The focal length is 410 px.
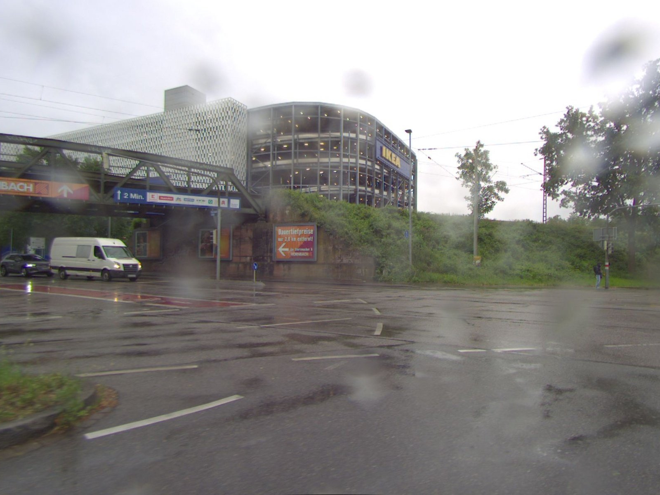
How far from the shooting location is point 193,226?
1445 inches

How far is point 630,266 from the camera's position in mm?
45656

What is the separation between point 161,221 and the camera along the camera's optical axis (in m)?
39.9

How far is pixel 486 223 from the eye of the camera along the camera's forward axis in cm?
4332

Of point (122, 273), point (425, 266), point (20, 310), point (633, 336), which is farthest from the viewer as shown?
point (425, 266)

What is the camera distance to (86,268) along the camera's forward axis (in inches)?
984

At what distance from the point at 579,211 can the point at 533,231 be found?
9379mm

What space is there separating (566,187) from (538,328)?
46.3 meters

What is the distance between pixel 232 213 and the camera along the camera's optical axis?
1418 inches

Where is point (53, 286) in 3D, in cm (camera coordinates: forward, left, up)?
(2639, 1774, -239)

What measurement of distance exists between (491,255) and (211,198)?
24.0 meters

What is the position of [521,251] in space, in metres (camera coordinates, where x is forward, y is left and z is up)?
(37.32, -17.70, -0.30)

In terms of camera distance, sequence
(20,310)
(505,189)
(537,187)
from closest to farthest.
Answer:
(20,310) → (505,189) → (537,187)

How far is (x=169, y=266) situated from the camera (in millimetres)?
37827

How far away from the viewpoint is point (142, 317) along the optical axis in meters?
10.1

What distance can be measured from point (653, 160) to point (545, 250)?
16177 millimetres

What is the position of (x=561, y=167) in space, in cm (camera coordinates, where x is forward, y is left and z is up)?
(4263, -2448, 815)

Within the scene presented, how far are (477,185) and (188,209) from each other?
85.9 feet

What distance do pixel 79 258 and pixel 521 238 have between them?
124 feet

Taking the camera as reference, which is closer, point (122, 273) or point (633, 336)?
point (633, 336)

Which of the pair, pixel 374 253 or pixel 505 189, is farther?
pixel 505 189

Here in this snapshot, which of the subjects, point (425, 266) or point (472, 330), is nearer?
point (472, 330)

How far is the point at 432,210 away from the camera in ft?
139
